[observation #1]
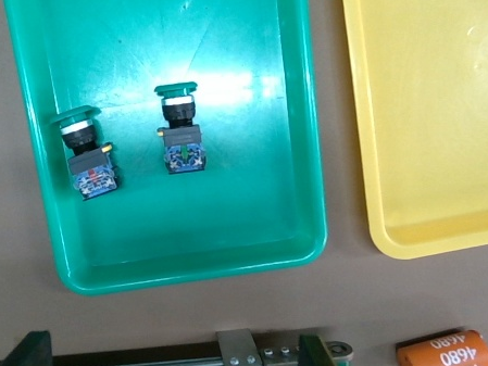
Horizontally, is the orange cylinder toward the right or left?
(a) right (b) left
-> a
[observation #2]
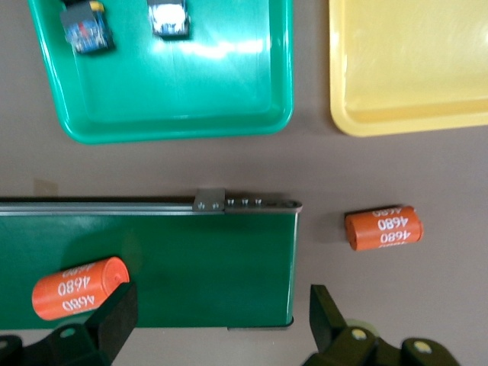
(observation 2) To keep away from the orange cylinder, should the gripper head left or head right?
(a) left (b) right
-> b
